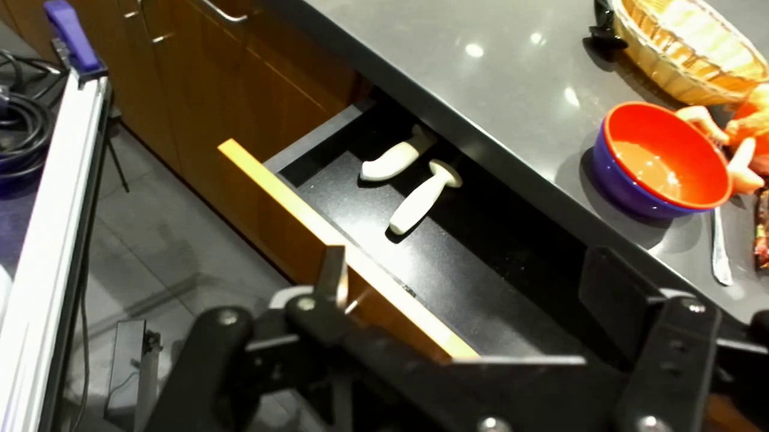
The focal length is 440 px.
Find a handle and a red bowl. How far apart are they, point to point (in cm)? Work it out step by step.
Handle: at (417, 203), depth ≈ 53.9 cm
Red bowl: at (665, 155), depth ≈ 49.9 cm
Gap across the image ≈ 28.3 cm
Depth gap = 53.9 − 49.9 = 4.0 cm
Straight-line distance = √(gap across the image² + depth gap²) = √(28.3² + 4.0²) = 28.6 cm
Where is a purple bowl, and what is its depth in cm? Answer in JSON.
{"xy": [628, 194], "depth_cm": 43.7}
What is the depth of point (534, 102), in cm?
53.1
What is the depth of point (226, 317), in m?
0.104
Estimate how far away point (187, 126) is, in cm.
105.5
